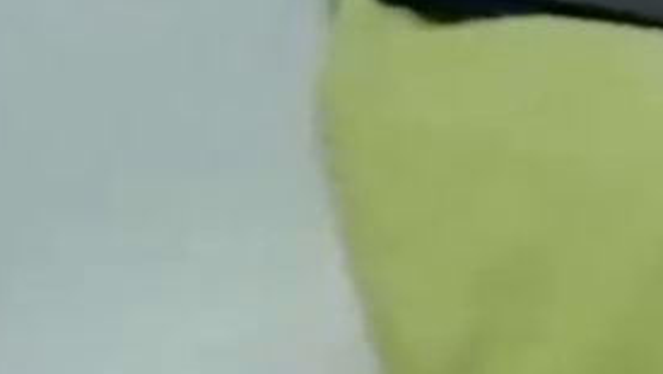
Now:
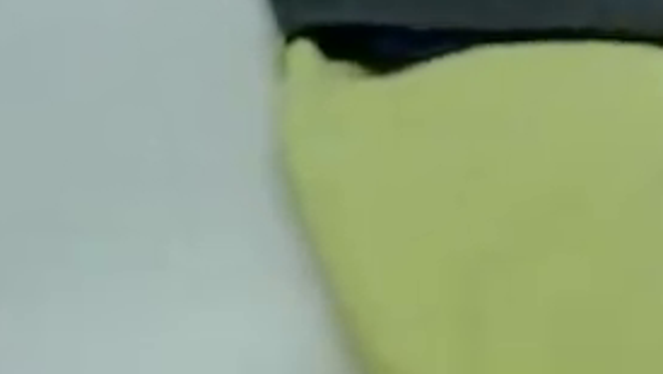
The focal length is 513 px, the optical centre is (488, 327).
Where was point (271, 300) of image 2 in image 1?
[288, 258]
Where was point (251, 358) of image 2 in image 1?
[256, 324]
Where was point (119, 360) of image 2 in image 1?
[96, 310]
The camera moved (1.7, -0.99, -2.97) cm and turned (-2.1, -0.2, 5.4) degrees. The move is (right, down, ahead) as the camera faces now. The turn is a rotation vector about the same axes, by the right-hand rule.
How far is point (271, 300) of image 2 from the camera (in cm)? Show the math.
Match in image 1: (288, 258)
Lens distortion: too large to triangulate
Estimated depth ≈ 16.7 cm
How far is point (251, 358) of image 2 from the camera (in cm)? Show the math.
Match in image 1: (256, 324)
Lens distortion: too large to triangulate
Estimated depth ≈ 15.8 cm
